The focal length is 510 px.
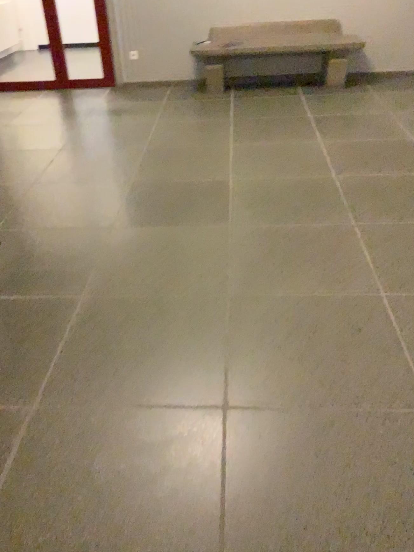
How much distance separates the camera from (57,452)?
1652mm

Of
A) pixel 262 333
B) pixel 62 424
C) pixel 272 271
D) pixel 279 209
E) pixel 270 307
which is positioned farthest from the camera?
pixel 279 209

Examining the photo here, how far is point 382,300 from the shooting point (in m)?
2.26

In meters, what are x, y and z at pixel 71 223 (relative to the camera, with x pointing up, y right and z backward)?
(0.31, -0.81, -3.02)

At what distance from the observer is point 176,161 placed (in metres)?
3.79

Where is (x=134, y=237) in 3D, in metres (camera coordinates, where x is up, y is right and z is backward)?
(0.21, -0.41, -2.85)

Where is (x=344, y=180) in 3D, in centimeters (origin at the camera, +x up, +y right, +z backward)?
(63, 90, -337)

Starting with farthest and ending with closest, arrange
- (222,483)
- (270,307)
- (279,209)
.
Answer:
1. (279,209)
2. (270,307)
3. (222,483)

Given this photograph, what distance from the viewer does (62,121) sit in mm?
4783

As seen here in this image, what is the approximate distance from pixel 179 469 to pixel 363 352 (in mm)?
863

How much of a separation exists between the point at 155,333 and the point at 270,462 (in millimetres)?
767

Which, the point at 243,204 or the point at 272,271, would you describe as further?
the point at 243,204

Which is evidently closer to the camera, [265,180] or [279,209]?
[279,209]

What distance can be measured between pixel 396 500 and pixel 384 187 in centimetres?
219

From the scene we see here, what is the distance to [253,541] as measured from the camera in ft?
4.53

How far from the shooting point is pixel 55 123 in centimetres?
474

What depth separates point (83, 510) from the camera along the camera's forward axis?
58.2 inches

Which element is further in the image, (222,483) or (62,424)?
(62,424)

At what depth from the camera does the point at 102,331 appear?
7.11 feet

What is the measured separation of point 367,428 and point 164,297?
1.06 metres

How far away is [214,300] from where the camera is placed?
232 centimetres

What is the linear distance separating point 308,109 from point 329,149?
3.42ft

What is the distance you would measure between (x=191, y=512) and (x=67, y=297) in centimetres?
125
